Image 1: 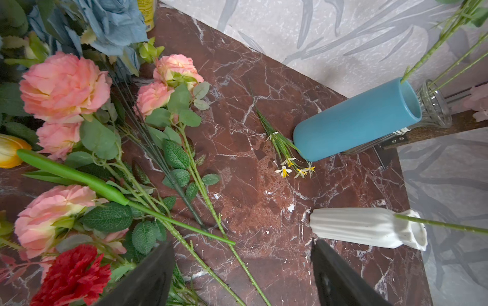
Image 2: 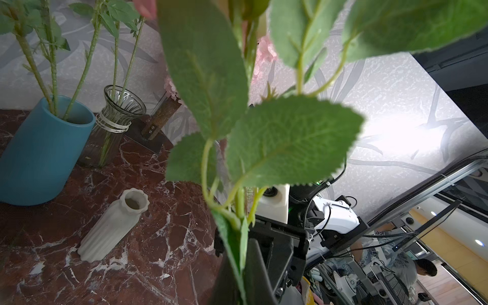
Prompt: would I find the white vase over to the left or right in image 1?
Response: Right

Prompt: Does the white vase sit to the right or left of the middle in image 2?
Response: Left

